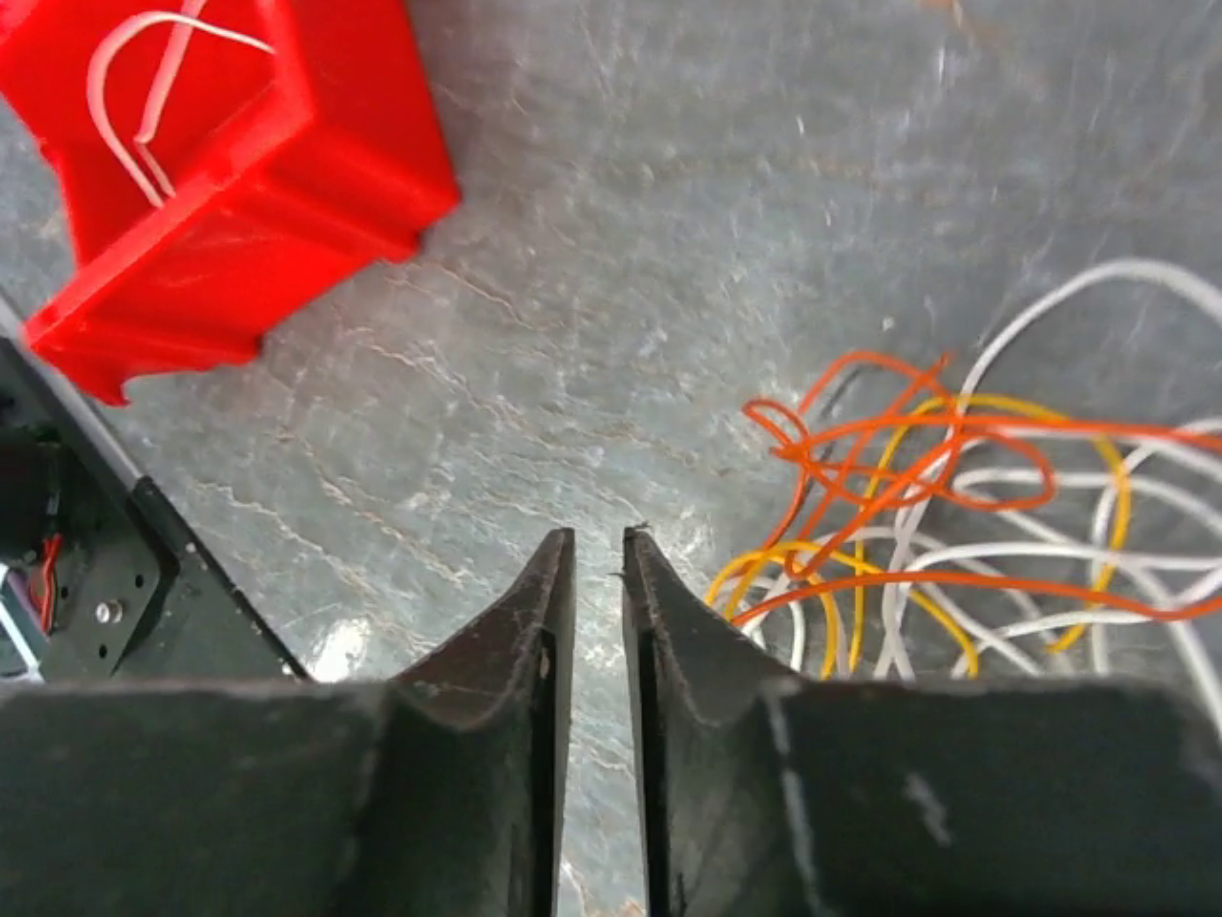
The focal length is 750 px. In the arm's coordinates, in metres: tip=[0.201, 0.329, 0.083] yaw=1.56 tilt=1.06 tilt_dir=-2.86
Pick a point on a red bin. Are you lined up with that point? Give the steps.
Red bin: pixel (302, 161)
Where the gripper would land if it went straight down: (714, 546)
Error right in the image ≈ -0.091 m
Error up in the image ≈ 0.105 m
Image right, in the arm's axes = (cos(yaw), sin(yaw)) = (cos(1.56), sin(1.56)) = (0.011, 1.000)
Image up, in the arm's axes = (-sin(yaw), cos(yaw)) = (-1.000, 0.011)
Move = error right * image right + error up * image up = -0.091 * (0.011, 1.000) + 0.105 * (-1.000, 0.011) = (-0.106, -0.090) m
New position = tip + move = (0.201, 0.329) + (-0.106, -0.090) = (0.095, 0.239) m
Distance to move = sqrt((-0.106)^2 + (-0.090)^2) = 0.139 m
Lined up (within 0.02 m)? 0.139 >= 0.02, so no
